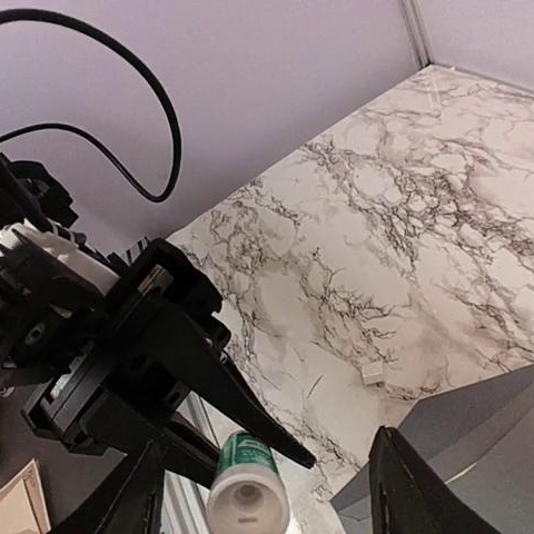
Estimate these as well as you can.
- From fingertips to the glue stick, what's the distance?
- about 1.3 cm
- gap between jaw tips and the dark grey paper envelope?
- about 28.0 cm
